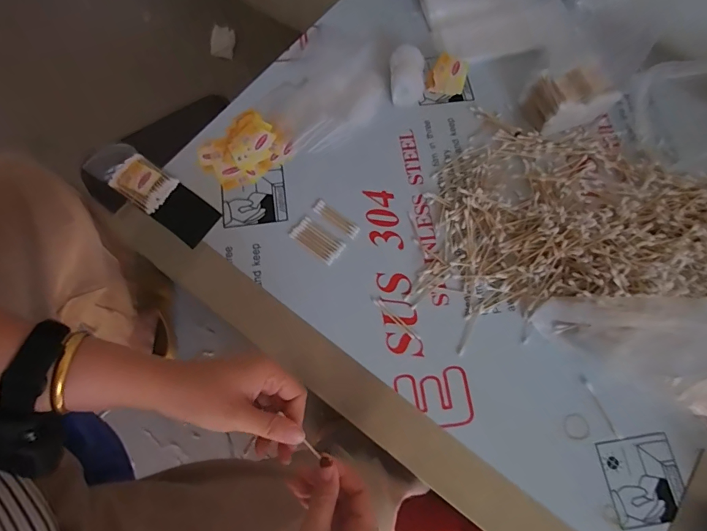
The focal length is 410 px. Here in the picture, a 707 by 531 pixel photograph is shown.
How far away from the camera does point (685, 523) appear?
507mm

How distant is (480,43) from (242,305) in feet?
1.89

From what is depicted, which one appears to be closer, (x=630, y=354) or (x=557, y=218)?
(x=630, y=354)

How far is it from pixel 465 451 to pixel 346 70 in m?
0.57

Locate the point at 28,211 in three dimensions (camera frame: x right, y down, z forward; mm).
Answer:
(-391, -65, 497)

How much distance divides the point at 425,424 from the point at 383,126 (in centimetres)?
42.8

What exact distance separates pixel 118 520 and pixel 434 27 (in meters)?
0.79

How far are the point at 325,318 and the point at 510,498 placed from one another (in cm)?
30.3

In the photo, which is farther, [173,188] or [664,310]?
[173,188]

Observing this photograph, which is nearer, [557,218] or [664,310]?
[664,310]

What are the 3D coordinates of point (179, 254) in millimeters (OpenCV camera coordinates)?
(-236, -15, 562)

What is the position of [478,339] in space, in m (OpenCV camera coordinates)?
(0.166, 0.098, 0.550)

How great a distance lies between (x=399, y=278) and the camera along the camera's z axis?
0.56m

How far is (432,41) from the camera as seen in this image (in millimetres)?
685

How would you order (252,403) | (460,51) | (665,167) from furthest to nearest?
(460,51)
(665,167)
(252,403)

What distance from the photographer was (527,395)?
0.52m

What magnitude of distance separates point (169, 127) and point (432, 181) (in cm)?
65.4

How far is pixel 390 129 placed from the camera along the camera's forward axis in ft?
2.07

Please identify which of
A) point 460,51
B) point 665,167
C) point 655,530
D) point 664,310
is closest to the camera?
point 664,310

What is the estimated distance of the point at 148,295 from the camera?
0.88m

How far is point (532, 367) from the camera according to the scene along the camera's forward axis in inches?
20.90

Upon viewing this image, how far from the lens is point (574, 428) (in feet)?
1.66

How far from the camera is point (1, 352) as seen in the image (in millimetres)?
287
